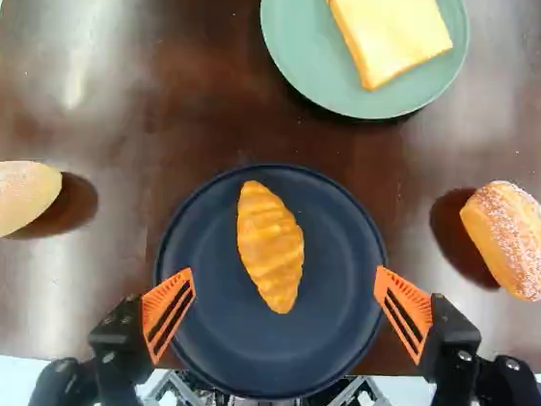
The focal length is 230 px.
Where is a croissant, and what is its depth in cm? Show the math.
Location: (270, 245)
Endpoints: (268, 189), (273, 311)
Span in the image = sqrt((273 - 268)^2 + (311 - 189)^2) = 122 px
Physical span ≈ 12.6 cm
Distance = focal length * physical span / span in the image = 230 * 12.6 / 122 = 23.8 cm
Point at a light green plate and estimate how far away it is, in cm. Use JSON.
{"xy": [299, 67], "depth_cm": 27.6}
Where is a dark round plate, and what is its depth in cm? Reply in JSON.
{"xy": [272, 367], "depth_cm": 26.1}
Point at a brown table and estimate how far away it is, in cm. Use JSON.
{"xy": [188, 112], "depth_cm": 27.9}
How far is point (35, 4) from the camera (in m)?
0.28
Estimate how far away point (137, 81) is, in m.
0.28
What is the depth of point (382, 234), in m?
0.28
